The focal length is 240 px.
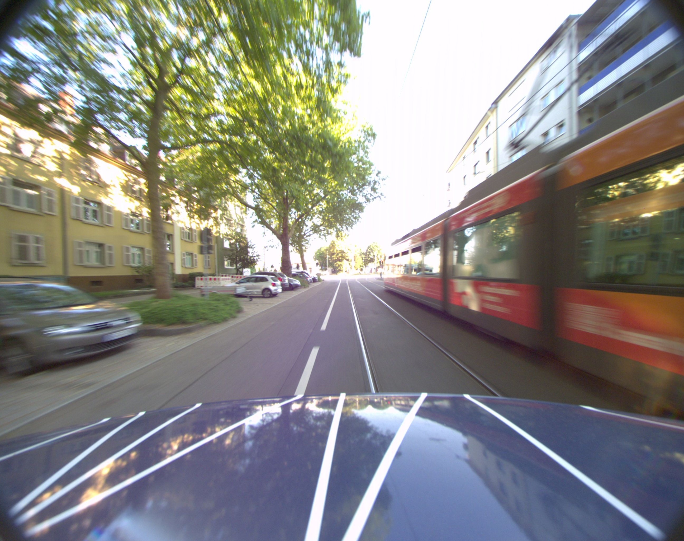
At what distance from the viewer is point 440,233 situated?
701 centimetres

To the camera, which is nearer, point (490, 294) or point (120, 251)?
point (490, 294)

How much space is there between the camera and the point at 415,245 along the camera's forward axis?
31.4 ft

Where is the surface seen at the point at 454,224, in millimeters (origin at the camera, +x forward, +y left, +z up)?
(6165, -2842, 1255)

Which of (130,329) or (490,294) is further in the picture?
(130,329)

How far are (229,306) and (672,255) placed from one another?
394 inches

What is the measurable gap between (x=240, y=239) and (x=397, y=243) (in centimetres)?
2676

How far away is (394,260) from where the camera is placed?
13704 mm

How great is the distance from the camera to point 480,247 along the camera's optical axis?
4.96 m

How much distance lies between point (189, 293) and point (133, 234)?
7.46 metres

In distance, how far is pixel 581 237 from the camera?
9.46 feet

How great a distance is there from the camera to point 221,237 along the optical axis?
33.2m

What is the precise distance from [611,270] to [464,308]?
3.10 meters

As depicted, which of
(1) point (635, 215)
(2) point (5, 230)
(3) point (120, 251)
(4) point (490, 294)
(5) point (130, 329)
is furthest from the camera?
(3) point (120, 251)

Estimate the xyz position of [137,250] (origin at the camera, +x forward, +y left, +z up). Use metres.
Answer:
(20.60, 17.67, 1.95)

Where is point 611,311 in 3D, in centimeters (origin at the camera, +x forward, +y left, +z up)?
(251, -280, -40)

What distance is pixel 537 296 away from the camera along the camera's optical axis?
3474 mm

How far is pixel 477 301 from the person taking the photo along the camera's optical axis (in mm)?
5062

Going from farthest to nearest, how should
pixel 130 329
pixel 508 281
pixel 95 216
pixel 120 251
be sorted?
pixel 120 251
pixel 95 216
pixel 130 329
pixel 508 281

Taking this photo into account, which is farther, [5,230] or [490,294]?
[5,230]

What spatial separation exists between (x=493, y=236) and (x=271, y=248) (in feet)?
114

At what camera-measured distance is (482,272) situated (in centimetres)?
494

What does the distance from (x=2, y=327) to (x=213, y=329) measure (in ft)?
13.0
